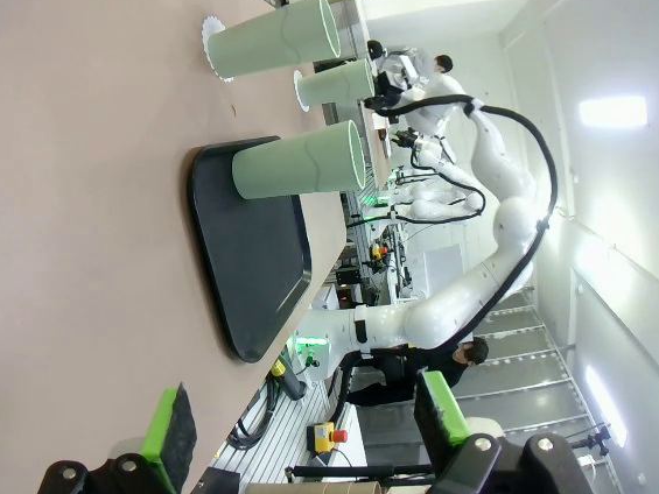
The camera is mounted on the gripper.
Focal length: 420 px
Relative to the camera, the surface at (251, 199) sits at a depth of fifty-seven centimetres.
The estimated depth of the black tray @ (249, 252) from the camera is fifty-five centimetres.
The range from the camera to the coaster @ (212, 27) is fifty-one centimetres.
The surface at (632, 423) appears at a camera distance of two hundred fifty-two centimetres.
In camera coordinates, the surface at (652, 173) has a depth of two hundred fourteen centimetres.
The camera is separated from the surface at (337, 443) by one hundred seven centimetres.
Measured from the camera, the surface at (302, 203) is eighty-one centimetres away.
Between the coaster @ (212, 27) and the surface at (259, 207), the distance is twenty-seven centimetres.
